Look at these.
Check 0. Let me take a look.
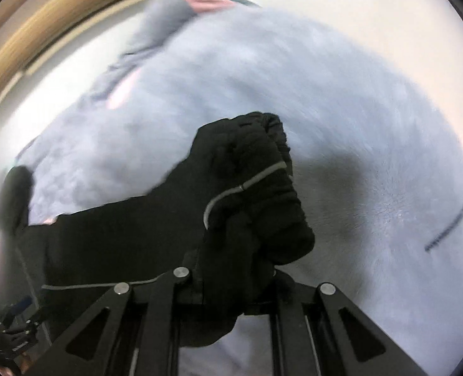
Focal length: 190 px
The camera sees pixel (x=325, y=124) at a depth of 14.5 cm.
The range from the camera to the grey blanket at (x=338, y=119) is 14.0 cm.
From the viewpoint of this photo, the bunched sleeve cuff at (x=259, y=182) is 8.4 cm away.
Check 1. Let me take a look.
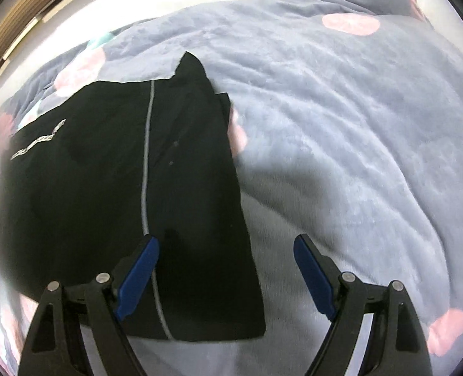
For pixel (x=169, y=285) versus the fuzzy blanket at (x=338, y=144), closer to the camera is pixel (x=169, y=285).
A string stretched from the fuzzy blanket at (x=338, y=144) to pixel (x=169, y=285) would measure 19.9 cm.
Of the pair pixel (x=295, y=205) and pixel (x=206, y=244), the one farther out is pixel (x=295, y=205).
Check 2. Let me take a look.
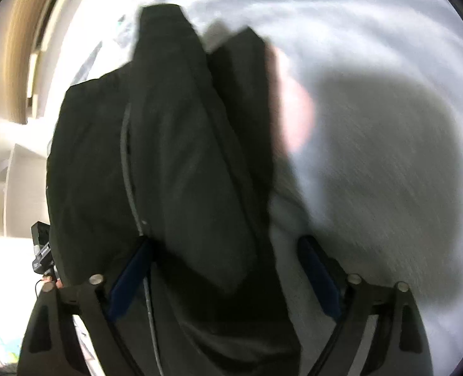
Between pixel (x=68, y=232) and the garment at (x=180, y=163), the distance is 13.9 cm.
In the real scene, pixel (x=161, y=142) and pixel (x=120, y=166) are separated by 6.6 cm, point to point.
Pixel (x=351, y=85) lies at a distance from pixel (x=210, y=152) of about 9.5 cm.
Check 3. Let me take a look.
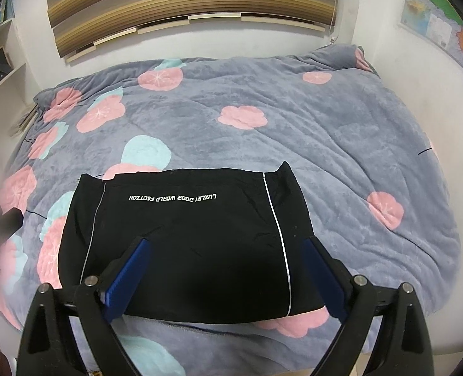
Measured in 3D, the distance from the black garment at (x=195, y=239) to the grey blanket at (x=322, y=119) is 52.5 cm.
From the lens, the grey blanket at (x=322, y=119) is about 56.2 cm away.
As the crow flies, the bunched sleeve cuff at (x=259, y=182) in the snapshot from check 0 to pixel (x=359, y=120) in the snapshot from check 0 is 12.0 cm.
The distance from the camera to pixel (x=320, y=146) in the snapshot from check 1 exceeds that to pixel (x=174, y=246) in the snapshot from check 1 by 5.3 cm.
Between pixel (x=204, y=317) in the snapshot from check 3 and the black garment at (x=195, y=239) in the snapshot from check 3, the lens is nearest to pixel (x=204, y=317) in the snapshot from check 3.
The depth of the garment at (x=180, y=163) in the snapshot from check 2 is 10.3 cm.
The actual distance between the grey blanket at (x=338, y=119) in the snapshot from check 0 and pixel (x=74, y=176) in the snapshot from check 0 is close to 45.8 cm.
